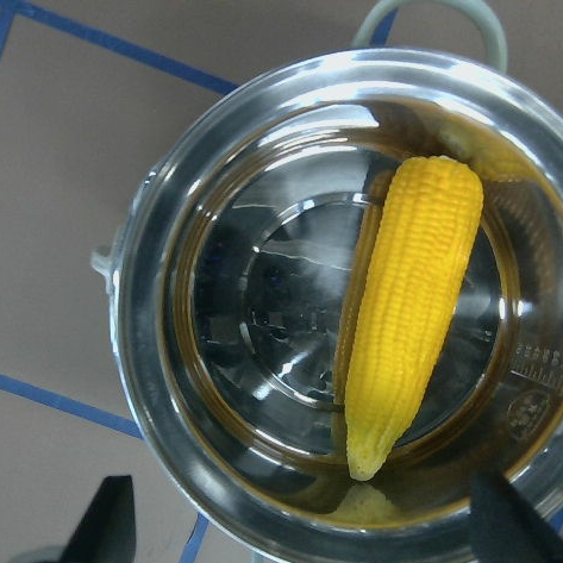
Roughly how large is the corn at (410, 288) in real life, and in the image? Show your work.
Physical span ≈ 17.8 cm
Endpoints: (358, 478), (447, 158)
Apparent span = √((447 - 358)² + (478 - 158)²) = 332 px
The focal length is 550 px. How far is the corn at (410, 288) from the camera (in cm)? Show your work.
Distance from the camera = focal length × physical span / apparent span = 550 × 17.8 / 332 = 29.5 cm
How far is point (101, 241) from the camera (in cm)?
37.4
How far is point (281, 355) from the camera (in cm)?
34.2
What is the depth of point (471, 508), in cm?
14.4
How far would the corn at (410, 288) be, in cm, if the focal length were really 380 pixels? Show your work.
Distance from the camera = focal length × physical span / apparent span = 380 × 17.8 / 332 = 20.4 cm
